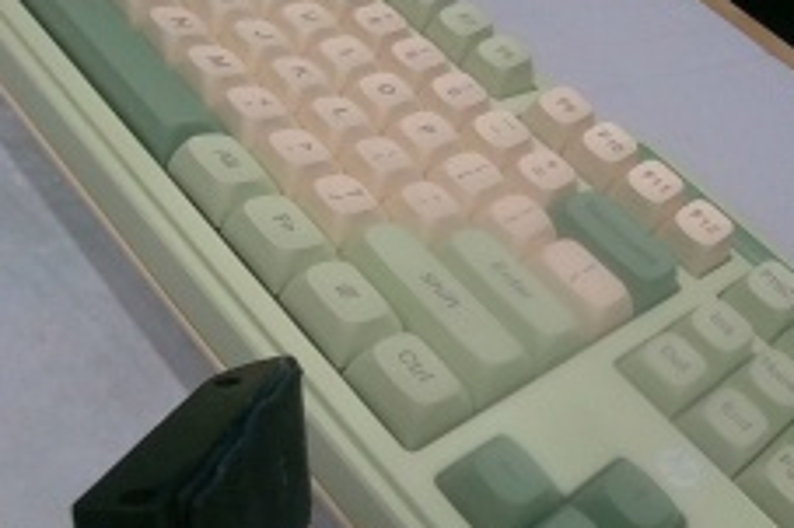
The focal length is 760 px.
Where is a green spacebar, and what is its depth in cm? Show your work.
Pixel: (152, 96)
Opposite edges: (78, 68), (126, 28)
Span in pixels = sqrt((126 - 78)^2 + (68 - 28)^2) = 62 px
Real span ≈ 1.6 cm
Distance = focal length * real span / span in pixels = 760 * 1.6 / 62 = 19.6 cm
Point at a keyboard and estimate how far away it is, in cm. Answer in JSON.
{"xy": [393, 215], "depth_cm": 18.8}
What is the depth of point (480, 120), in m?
0.21
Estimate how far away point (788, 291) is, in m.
0.20
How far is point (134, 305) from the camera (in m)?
0.18
